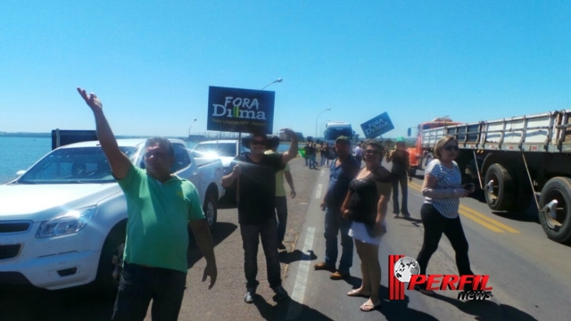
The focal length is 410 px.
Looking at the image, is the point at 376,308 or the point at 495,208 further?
the point at 495,208

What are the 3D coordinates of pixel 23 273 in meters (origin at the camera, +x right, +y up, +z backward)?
(-2.32, -1.00, -3.66)

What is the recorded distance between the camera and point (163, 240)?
2674mm

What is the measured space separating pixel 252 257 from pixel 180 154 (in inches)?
120

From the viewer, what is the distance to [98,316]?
406 centimetres

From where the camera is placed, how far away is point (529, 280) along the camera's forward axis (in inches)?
208

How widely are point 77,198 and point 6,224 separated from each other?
24.5 inches

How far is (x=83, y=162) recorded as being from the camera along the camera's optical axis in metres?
5.42

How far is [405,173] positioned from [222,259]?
5275 mm

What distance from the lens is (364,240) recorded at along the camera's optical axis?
13.9ft

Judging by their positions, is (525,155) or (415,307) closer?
(415,307)

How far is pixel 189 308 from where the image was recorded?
166 inches

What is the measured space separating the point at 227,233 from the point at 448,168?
442 cm

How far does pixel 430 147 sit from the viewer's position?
1770cm

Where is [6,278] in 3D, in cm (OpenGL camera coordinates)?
(-247, -105, -365)

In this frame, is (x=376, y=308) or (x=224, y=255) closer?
(x=376, y=308)

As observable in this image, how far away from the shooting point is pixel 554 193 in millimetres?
7816

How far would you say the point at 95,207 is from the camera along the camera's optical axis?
4.13 meters

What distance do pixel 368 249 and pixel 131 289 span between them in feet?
8.05

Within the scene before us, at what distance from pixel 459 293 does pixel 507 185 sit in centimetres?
610

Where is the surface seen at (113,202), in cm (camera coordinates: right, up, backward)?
(-183, -45, -440)

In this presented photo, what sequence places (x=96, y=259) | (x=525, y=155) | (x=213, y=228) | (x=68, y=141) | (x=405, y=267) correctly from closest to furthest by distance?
(x=96, y=259)
(x=405, y=267)
(x=213, y=228)
(x=525, y=155)
(x=68, y=141)

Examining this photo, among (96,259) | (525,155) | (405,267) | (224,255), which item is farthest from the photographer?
(525,155)
